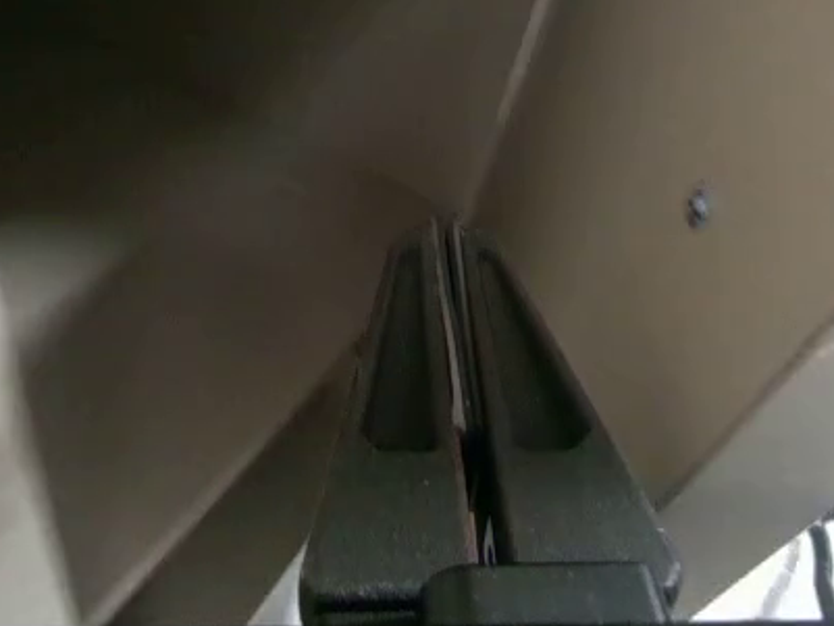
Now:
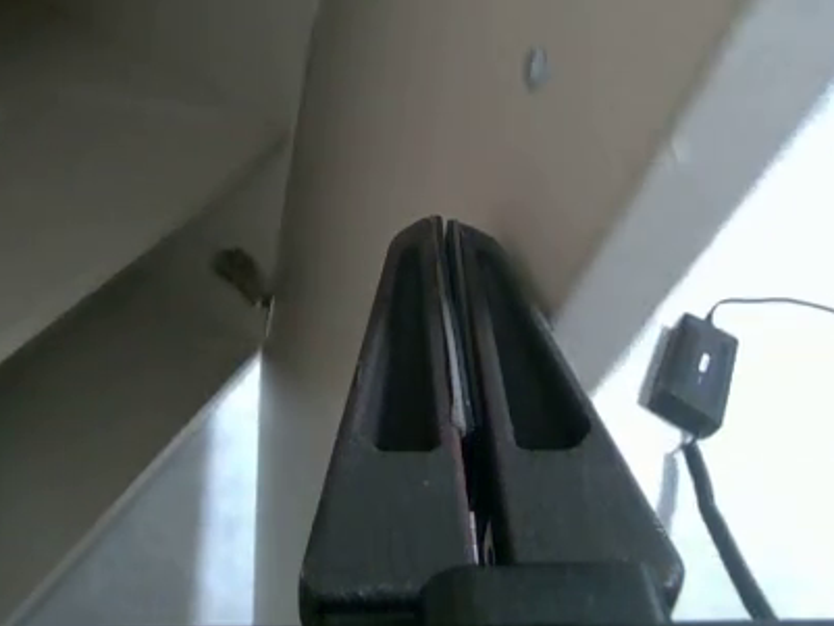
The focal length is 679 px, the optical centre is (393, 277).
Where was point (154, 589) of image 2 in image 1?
out of view
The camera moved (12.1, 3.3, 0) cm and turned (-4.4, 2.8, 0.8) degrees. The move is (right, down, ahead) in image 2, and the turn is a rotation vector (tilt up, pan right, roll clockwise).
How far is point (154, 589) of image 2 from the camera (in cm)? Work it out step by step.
In image 1: out of view, so can't triangulate
Depth by eye ≈ 67.0 cm
